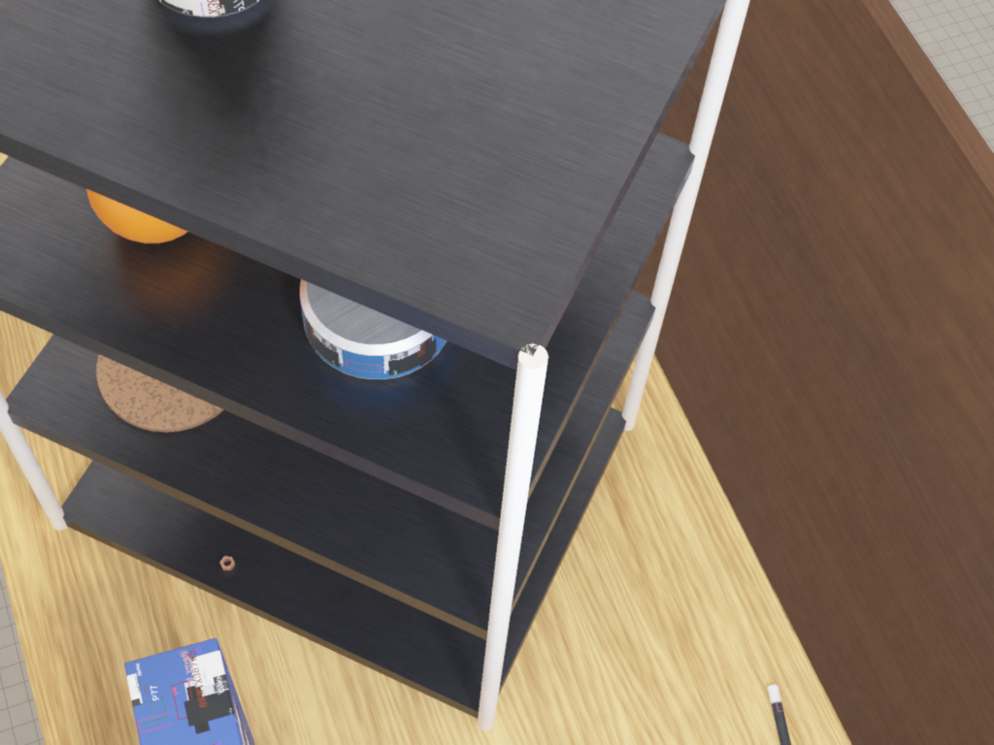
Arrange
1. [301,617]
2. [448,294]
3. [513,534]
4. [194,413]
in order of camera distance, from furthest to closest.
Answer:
1. [301,617]
2. [194,413]
3. [513,534]
4. [448,294]

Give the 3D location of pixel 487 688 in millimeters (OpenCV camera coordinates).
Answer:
(-6, 217, 1008)

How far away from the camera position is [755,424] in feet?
5.09

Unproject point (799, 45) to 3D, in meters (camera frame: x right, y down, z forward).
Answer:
(0.250, -0.271, 1.210)

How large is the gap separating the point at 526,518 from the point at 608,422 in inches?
10.06

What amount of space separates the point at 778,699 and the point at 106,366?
0.56m

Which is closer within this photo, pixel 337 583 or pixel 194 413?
pixel 194 413

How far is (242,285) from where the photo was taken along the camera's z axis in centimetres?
84.4

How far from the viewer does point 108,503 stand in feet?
3.79

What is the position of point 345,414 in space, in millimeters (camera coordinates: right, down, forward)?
(-84, 23, 806)

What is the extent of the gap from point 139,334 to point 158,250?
0.06 meters

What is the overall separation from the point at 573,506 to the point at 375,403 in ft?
1.29

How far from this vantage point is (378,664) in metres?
1.10

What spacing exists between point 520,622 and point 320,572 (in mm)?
159

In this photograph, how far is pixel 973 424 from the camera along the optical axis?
1.13 m

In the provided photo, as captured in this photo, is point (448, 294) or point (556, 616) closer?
point (448, 294)

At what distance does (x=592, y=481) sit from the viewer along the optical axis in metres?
1.18

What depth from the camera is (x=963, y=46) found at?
271.0 centimetres

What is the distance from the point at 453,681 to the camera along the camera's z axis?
1.10 m

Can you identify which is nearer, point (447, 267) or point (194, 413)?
point (447, 267)

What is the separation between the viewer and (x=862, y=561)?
1399mm

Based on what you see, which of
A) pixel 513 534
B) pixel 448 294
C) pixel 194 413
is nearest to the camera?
pixel 448 294

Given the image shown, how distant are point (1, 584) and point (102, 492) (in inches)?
41.57
